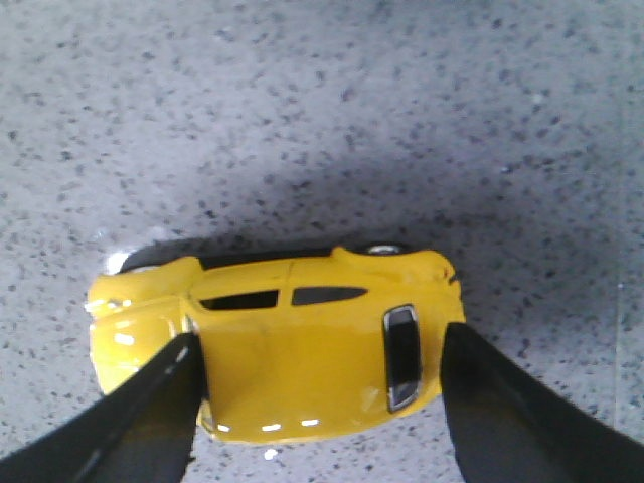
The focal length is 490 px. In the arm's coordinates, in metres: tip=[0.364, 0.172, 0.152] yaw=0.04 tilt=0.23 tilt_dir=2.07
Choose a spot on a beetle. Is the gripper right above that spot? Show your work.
Beetle: pixel (303, 373)
Where the gripper would land: (331, 365)
Gap right in the picture ≈ -0.006 m
Gap up in the picture ≈ 0.001 m
Picture right, in the arm's axes = (cos(yaw), sin(yaw)) = (cos(0.04), sin(0.04)) = (0.999, 0.040)
Picture up, in the arm's axes = (-sin(yaw), cos(yaw)) = (-0.040, 0.999)
Move = gap right × picture right + gap up × picture up = -0.006 × (0.999, 0.040) + 0.001 × (-0.040, 0.999) = (-0.006, 0.001) m
New position = tip + move = (0.364, 0.172) + (-0.006, 0.001) = (0.358, 0.173) m
Distance to move = √((-0.006)² + 0.001²) = 0.006 m
Lined up (within 0.02 m)? 0.006 < 0.02, so yes
